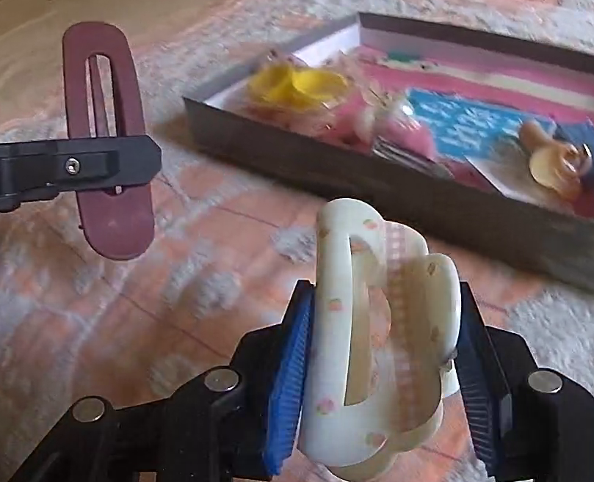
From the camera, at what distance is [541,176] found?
0.654 feet

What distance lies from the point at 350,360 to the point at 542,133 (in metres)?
0.205

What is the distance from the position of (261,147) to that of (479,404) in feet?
0.683

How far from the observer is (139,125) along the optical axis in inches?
6.67

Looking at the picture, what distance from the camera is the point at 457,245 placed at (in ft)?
0.687

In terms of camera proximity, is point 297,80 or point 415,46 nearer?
point 297,80

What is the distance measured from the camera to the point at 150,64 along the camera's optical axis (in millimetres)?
458

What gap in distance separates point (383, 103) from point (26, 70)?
59.8 cm

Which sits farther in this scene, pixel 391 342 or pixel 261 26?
pixel 261 26

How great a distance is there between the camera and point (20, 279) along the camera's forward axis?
0.785 feet

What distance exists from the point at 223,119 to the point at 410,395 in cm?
21.6

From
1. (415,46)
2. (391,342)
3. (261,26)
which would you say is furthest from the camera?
(261,26)

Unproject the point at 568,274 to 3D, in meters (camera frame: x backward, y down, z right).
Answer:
(-0.177, 0.018, 0.120)

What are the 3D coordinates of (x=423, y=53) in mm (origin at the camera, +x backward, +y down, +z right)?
(-383, -174, 115)

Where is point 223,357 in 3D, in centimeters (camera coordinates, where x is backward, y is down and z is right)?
(-18.7, 5.0, -3.2)

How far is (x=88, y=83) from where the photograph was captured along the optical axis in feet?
0.562

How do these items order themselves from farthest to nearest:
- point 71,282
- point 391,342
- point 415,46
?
point 415,46 → point 71,282 → point 391,342

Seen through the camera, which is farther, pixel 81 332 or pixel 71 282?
pixel 71 282

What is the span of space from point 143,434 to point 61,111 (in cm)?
44.4

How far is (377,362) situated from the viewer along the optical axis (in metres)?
0.101

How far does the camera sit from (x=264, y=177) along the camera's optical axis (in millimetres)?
270

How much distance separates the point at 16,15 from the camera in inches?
68.11

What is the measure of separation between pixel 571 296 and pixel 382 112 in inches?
6.16
